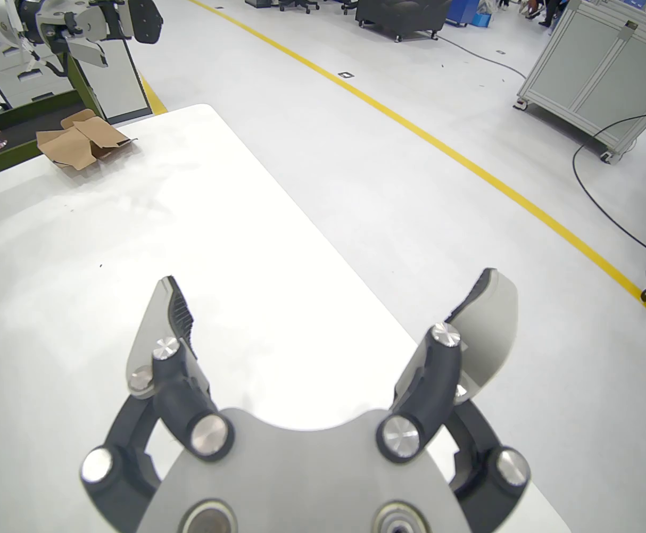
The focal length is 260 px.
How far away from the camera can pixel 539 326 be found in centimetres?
107.3

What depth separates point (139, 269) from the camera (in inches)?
14.41

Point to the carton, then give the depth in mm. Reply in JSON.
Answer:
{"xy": [82, 141], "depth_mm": 465}

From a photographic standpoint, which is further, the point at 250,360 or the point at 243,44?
the point at 243,44

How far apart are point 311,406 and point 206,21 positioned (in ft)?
11.54

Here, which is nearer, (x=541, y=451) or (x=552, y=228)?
(x=541, y=451)

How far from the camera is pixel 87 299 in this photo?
336mm

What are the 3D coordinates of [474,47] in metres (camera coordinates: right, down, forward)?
(2.028, -2.933, 3.106)

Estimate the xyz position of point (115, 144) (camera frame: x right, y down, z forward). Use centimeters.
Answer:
(-42.4, -24.8, 48.0)

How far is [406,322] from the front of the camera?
1026mm

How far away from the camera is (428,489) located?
0.05 m

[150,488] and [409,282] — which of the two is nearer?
[150,488]

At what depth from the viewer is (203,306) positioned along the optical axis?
0.35m

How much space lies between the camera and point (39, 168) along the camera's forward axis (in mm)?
444

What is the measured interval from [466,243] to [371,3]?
10.279 feet

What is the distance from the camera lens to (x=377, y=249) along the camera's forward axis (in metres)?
1.21

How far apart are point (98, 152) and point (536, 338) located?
1567mm

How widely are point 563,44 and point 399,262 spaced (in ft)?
8.41
